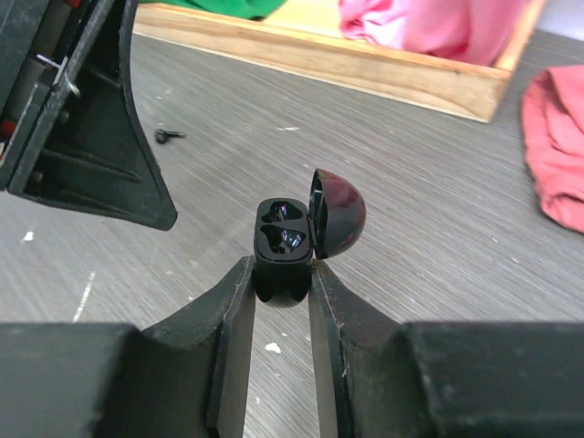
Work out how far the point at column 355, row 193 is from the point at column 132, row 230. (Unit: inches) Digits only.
11.1
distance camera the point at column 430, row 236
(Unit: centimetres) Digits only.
30.4
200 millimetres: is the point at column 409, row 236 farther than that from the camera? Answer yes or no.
yes
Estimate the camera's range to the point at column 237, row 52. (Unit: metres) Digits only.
0.483
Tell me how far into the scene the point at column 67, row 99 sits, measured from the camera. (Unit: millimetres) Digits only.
149
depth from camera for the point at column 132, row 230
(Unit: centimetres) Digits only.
34.7
